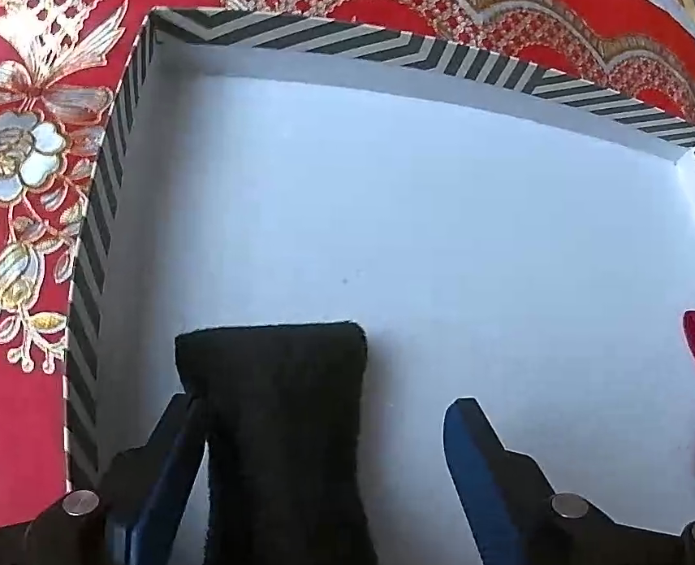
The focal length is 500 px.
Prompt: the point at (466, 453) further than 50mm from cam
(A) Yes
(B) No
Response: A

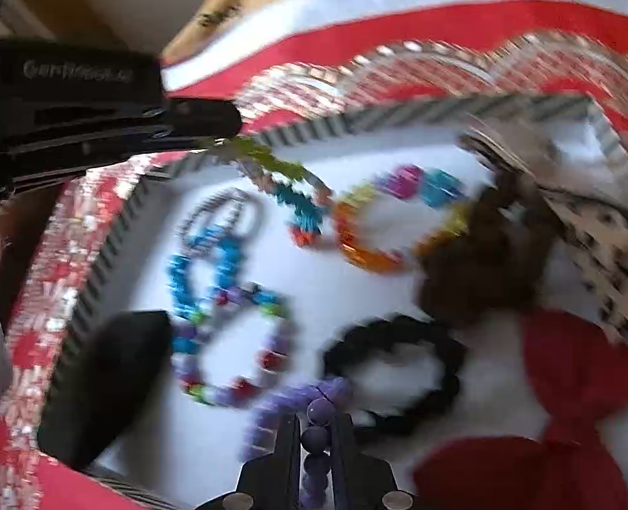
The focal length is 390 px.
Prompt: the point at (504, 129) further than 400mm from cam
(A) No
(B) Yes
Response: A

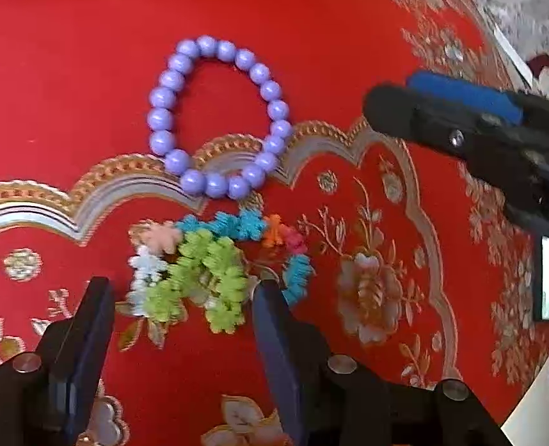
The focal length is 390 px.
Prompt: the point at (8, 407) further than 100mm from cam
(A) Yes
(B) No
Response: B

